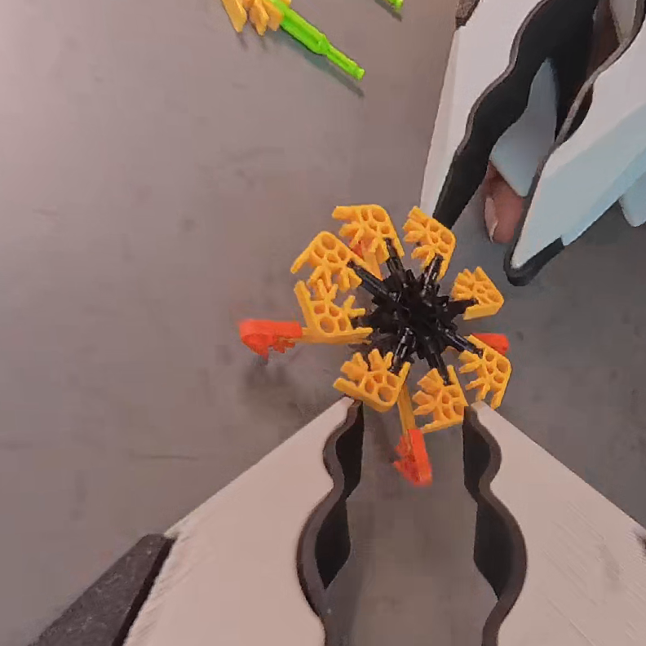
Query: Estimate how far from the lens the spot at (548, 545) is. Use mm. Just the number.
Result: 86
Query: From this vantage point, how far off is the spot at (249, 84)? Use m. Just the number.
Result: 0.221
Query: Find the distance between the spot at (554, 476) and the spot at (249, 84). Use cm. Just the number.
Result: 16.0
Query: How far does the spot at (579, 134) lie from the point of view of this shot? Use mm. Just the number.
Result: 171
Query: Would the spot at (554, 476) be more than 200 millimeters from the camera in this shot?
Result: Nope
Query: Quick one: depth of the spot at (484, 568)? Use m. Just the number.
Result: 0.105
